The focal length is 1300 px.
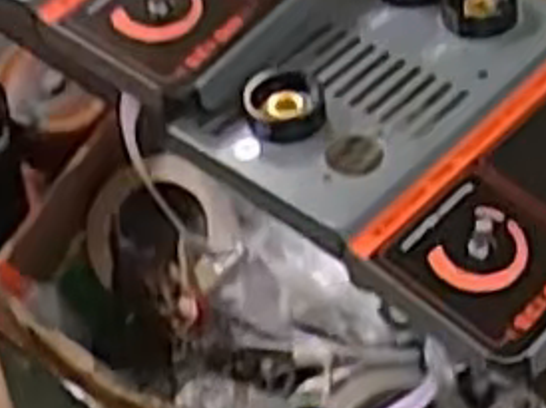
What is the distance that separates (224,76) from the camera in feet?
1.658

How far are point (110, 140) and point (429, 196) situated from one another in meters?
0.486

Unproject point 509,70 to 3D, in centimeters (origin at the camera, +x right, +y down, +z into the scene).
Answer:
(9.4, -5.3, 51.4)

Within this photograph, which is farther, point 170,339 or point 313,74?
point 170,339

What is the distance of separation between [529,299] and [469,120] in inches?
3.19

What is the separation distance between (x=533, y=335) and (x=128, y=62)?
19.0 centimetres

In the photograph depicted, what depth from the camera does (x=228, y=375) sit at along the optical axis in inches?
36.54

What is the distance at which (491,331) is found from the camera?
17.70 inches

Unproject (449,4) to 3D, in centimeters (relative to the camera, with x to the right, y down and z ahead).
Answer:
(7.3, -8.2, 53.0)

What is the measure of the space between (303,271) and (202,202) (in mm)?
103

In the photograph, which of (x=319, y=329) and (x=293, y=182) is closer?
(x=293, y=182)

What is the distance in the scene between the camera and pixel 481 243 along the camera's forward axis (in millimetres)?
464

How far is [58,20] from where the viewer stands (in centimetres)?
52.4

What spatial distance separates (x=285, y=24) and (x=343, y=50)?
0.085ft

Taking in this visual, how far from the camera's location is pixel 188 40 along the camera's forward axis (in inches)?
20.16

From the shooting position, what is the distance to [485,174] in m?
0.482

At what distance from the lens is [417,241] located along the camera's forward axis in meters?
0.468

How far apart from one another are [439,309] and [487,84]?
10.2 cm

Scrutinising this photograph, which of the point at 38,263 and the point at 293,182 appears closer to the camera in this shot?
the point at 293,182

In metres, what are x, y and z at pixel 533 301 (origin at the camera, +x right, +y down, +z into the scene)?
(0.091, 0.034, 0.452)

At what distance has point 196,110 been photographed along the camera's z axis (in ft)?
1.678
